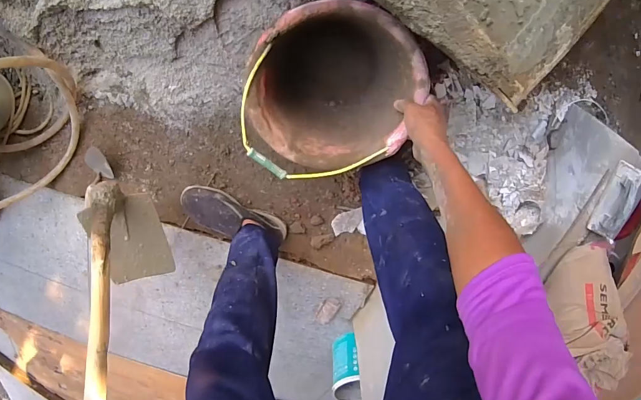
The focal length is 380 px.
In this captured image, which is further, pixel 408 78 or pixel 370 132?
pixel 370 132

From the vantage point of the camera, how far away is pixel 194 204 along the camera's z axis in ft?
2.890

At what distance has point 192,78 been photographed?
75.4 cm

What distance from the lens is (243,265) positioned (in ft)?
2.601

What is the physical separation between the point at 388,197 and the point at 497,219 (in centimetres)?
28.6

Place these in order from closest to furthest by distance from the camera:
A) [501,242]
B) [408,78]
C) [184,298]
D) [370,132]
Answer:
1. [501,242]
2. [408,78]
3. [370,132]
4. [184,298]

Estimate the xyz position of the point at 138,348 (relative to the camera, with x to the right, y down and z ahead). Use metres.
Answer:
(-0.705, 0.578, 1.299)

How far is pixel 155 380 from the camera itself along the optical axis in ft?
4.710

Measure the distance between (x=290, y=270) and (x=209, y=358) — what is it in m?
0.526

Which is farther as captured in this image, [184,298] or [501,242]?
[184,298]

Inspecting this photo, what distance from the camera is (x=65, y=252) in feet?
3.334

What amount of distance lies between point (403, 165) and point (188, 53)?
0.497m

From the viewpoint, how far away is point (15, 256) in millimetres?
1027

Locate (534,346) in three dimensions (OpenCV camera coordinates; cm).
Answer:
(18.0, 11.3, 26.2)

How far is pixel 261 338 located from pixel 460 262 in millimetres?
384

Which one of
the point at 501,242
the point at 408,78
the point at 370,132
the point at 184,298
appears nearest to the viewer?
the point at 501,242

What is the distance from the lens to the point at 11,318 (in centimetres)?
122.5

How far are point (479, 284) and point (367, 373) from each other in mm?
747

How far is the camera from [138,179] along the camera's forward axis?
87.6cm

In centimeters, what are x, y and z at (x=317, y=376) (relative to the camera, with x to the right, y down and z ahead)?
(-0.1, 67.2, 136.3)

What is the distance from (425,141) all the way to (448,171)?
0.064 metres

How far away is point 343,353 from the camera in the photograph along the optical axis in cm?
117.7

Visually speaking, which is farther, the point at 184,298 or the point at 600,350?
the point at 184,298
